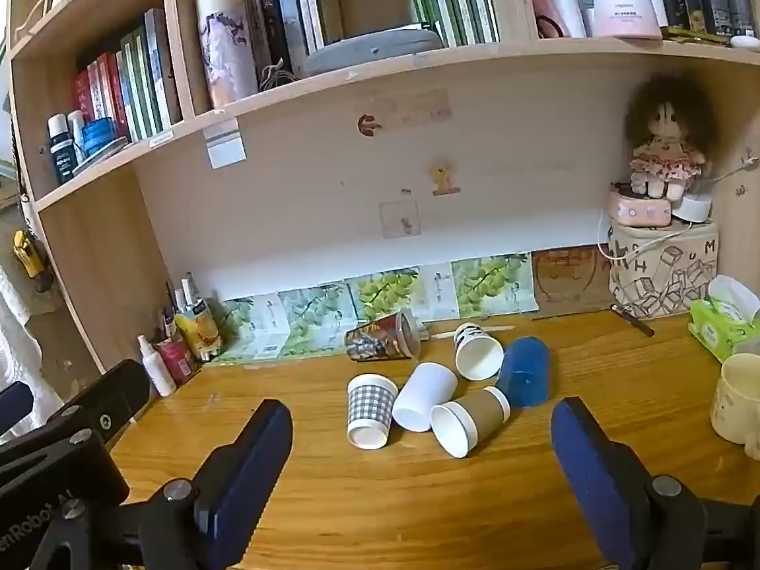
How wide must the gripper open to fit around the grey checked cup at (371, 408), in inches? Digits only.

2.3

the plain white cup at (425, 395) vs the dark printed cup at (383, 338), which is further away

dark printed cup

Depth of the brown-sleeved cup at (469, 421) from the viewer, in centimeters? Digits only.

45.6

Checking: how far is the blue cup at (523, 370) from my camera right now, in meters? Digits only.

0.515

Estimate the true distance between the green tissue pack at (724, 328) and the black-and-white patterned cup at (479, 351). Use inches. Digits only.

15.0

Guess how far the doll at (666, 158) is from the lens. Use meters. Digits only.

0.564

